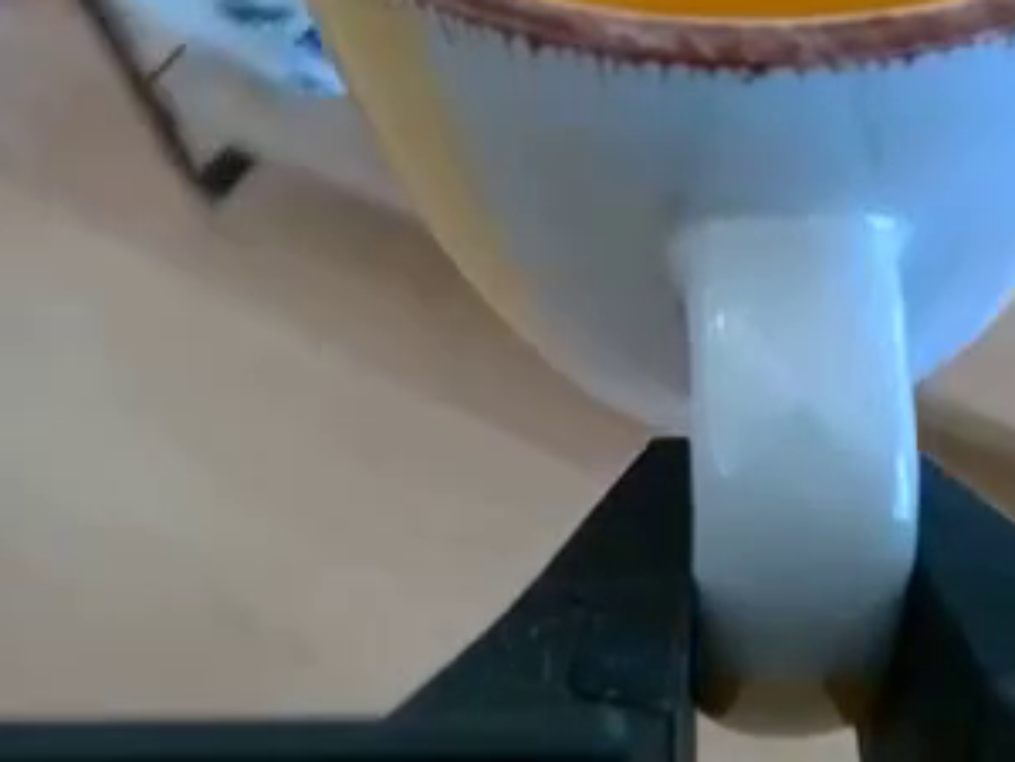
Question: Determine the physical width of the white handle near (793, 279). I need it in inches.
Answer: 0.6 in.

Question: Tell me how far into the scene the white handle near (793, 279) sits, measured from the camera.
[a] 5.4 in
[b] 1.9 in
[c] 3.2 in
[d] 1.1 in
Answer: c

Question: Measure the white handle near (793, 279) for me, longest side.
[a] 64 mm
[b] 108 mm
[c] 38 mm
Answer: c

